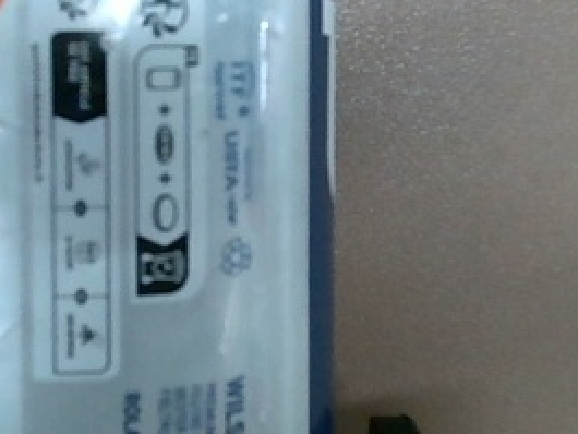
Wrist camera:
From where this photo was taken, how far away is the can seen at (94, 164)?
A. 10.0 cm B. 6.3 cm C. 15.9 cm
A.
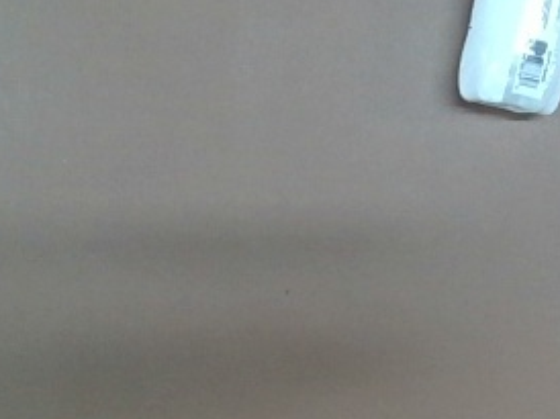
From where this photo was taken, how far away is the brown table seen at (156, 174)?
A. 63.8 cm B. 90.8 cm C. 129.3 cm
A.
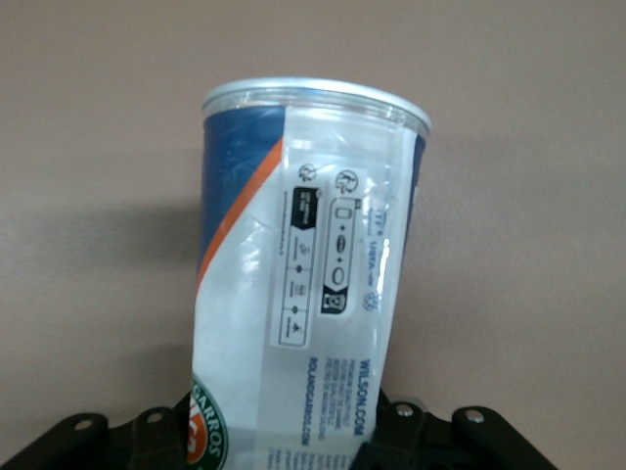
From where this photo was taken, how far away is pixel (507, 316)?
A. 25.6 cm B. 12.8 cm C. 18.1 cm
C.
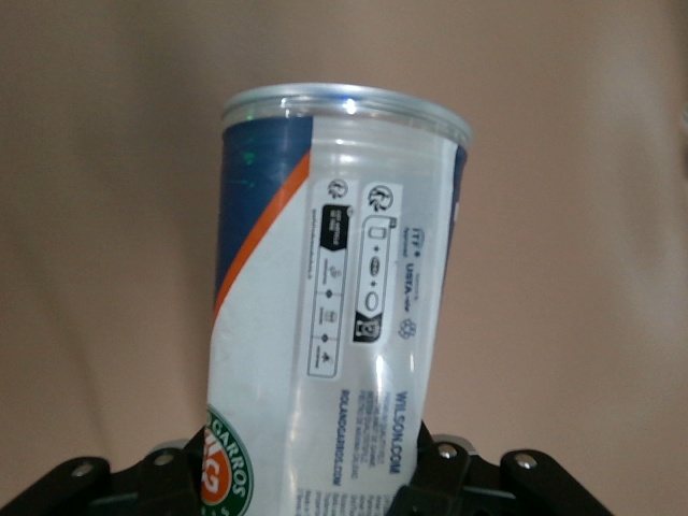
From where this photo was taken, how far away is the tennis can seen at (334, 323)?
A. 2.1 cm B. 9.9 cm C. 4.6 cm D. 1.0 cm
B.
